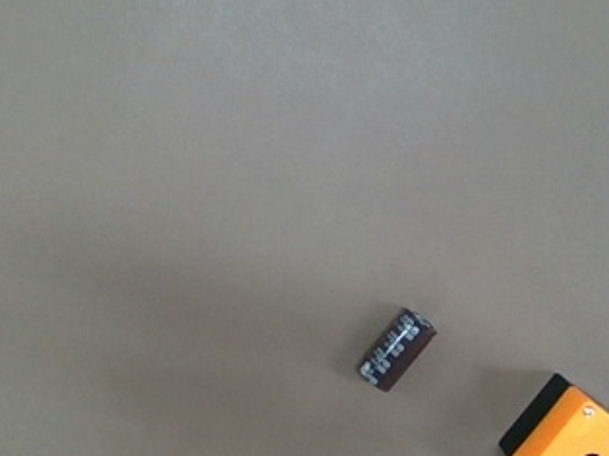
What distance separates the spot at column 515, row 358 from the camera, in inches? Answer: about 23.7 inches
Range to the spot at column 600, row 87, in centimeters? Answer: about 57.2 centimeters
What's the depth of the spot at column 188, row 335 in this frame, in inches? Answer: about 23.3 inches
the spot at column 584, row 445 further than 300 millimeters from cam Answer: yep
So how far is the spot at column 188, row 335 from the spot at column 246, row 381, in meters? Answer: about 0.060 meters
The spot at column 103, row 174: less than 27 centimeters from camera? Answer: nope
